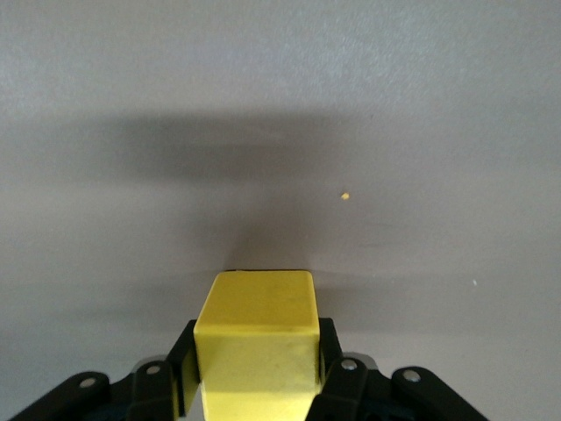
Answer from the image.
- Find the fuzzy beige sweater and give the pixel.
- Not in this picture.
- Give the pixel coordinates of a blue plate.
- Not visible.
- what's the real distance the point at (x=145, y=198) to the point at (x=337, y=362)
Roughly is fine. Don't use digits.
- Eleven centimetres.
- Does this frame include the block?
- Yes.
